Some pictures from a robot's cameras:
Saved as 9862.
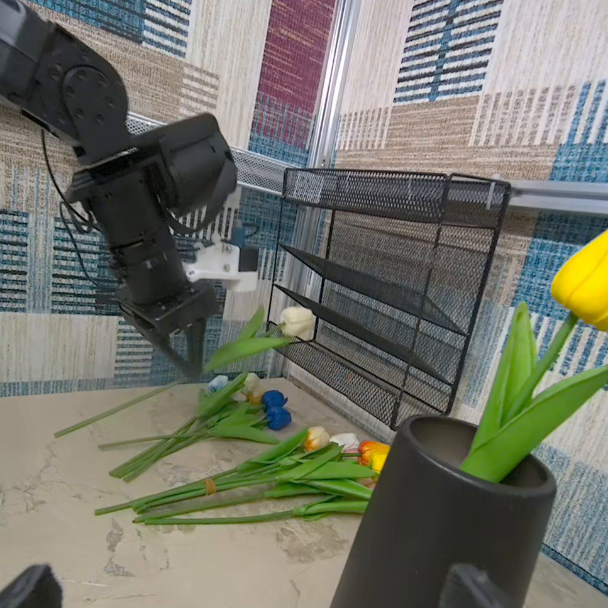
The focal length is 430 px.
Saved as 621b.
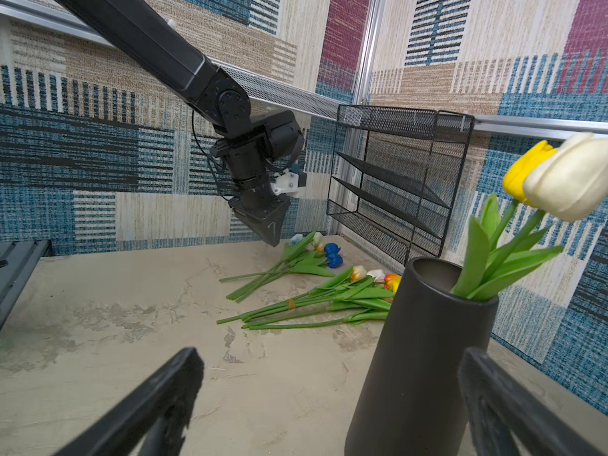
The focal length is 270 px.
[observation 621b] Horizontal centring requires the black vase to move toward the left.
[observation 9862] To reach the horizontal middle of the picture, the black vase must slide left.
